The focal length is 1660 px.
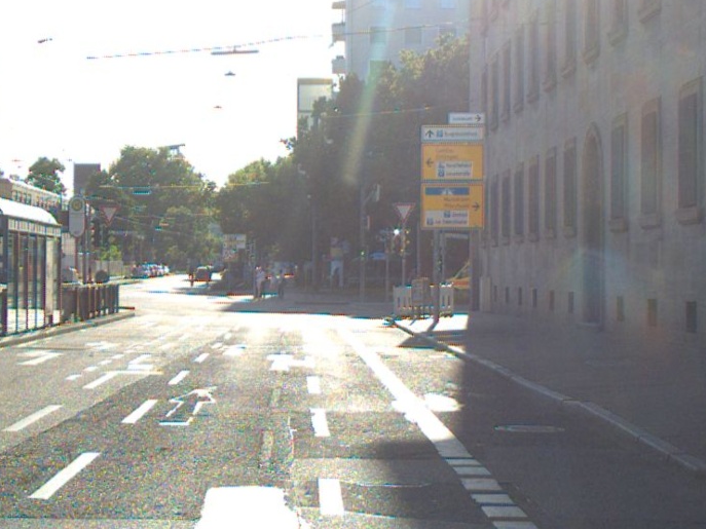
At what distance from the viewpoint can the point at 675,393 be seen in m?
20.1

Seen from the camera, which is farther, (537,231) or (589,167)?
(537,231)

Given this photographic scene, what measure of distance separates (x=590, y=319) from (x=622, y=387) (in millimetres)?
20268

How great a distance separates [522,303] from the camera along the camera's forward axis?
2154 inches

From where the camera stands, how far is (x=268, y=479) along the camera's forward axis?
41.5 feet

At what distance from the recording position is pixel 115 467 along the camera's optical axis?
13.1m

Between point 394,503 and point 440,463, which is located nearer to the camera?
point 394,503

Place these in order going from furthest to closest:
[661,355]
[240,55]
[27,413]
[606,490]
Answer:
[240,55], [661,355], [27,413], [606,490]

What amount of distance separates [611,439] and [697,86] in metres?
15.4

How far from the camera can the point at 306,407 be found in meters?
19.9

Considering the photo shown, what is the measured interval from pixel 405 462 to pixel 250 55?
4287 cm

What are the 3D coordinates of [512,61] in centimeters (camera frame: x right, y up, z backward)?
(531, 650, -5621)

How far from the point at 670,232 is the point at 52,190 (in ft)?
62.7

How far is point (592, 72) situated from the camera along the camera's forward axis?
41.1 meters

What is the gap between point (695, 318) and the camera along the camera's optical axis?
31.2 m

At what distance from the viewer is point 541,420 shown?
1833 centimetres

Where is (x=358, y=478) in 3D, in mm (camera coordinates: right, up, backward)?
(37, -1563, -12742)

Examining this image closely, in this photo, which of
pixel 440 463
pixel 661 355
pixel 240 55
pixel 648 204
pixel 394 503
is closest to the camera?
pixel 394 503

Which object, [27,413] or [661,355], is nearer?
[27,413]

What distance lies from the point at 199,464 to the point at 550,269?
35436 millimetres

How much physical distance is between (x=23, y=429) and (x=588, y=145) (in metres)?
27.1

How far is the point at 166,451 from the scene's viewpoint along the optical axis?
14.5 metres

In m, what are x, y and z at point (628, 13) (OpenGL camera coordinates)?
(5.99, 5.24, -36.88)
